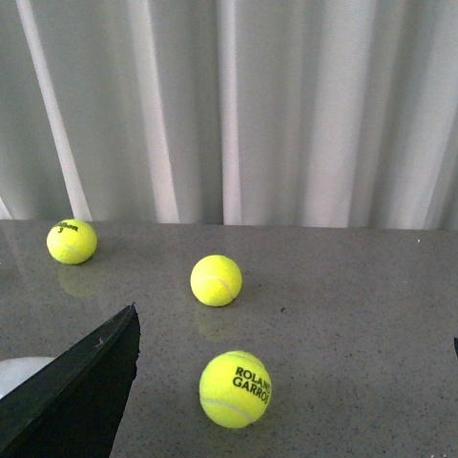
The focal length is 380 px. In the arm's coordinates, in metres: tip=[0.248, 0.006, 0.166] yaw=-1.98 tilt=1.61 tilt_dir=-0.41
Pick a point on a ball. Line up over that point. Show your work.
Ball: at (236, 382)
Spot straight below the gripper: below the picture
Gap right in the picture ≈ -0.034 m
Gap up in the picture ≈ 0.155 m
Picture right, in the arm's axes = (cos(yaw), sin(yaw)) = (cos(-1.98), sin(-1.98)) = (-0.398, -0.917)
Picture up, in the arm's axes = (-sin(yaw), cos(yaw)) = (0.917, -0.398)
Move = gap right * picture right + gap up * picture up = -0.034 * (-0.398, -0.917) + 0.155 * (0.917, -0.398) = (0.156, -0.031) m
Target = tip + move = (0.248, 0.006) + (0.156, -0.031) = (0.404, -0.025) m
Distance to move = sqrt(0.156^2 + (-0.031)^2) = 0.159 m
Lined up to begin with (within 0.02 m)? 0.159 >= 0.02, so no
